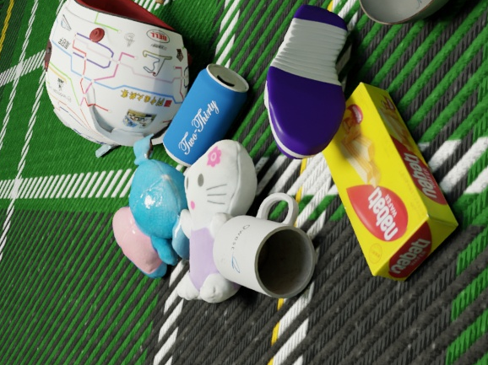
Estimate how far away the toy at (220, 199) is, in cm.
102.2
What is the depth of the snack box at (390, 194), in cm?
80.6
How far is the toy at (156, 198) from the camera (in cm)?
117.7
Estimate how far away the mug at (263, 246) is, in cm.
92.0
